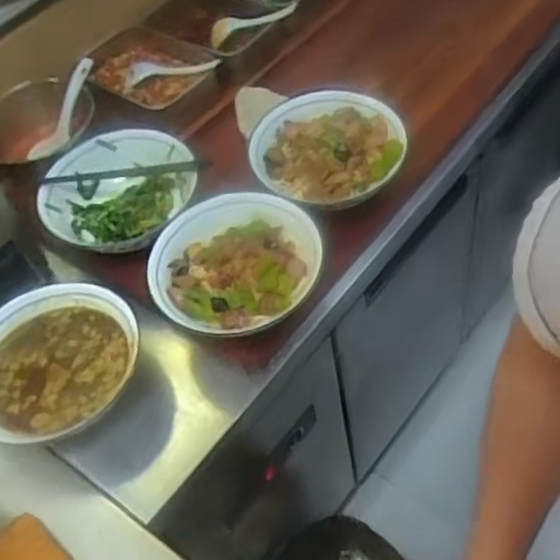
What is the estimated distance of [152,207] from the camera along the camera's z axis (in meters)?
1.034

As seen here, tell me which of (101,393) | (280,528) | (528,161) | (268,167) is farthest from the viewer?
(528,161)

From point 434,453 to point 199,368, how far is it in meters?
0.991

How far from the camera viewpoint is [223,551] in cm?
122.2

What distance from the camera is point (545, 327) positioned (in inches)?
16.42

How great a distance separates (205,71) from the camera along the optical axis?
1.148m

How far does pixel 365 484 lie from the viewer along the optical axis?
1.567 metres

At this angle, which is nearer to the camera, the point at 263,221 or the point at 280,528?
the point at 263,221

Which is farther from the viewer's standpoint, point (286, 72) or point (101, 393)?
point (286, 72)

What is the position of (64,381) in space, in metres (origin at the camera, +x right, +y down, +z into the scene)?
(-0.260, 0.123, 0.876)

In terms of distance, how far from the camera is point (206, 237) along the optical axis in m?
0.921

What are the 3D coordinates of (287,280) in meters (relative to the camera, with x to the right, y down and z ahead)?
(0.010, 0.001, 0.884)

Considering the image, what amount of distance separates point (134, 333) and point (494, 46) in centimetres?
90.0

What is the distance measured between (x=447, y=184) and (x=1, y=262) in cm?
67.5

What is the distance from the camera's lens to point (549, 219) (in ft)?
1.368

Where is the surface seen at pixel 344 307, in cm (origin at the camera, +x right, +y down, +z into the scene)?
(9.3, 3.9, 101.4)

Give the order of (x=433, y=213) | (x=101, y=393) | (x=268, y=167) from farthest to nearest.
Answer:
(x=433, y=213), (x=268, y=167), (x=101, y=393)

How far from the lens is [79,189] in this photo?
104.8 cm

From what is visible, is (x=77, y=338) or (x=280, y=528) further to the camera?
(x=280, y=528)

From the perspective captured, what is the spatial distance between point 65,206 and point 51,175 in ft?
0.172

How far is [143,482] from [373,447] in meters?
0.800

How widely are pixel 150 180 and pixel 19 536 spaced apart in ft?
1.658

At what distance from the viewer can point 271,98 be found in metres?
1.173
